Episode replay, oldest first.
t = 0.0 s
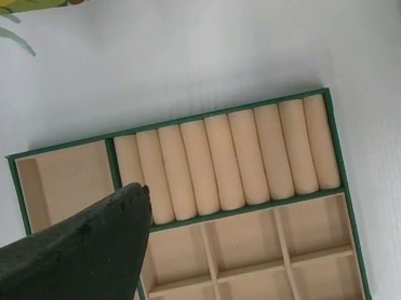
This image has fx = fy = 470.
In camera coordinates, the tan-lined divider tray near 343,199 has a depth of 29.8 centimeters.
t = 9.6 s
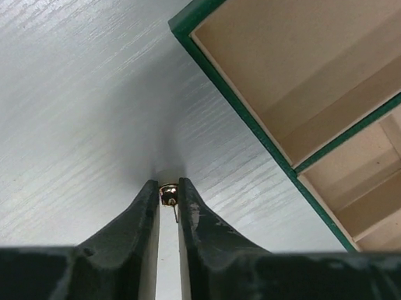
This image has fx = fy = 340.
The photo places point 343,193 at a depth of 15.8 centimeters.
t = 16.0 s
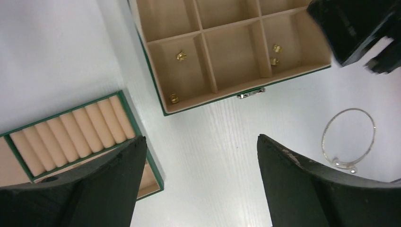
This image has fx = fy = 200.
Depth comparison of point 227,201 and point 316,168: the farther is point 227,201.
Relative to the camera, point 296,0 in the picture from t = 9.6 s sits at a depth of 11.6 centimeters.
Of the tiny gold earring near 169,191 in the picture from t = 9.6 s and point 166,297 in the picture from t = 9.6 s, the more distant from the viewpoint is point 166,297 in the picture from t = 9.6 s.
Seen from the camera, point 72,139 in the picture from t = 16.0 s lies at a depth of 26.7 centimeters.
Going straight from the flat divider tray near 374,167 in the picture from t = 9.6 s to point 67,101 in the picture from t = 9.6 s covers 13.3 centimeters.
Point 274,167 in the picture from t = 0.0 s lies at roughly 30.2 centimeters from the camera.
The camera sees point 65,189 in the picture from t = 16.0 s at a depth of 6.2 centimeters.
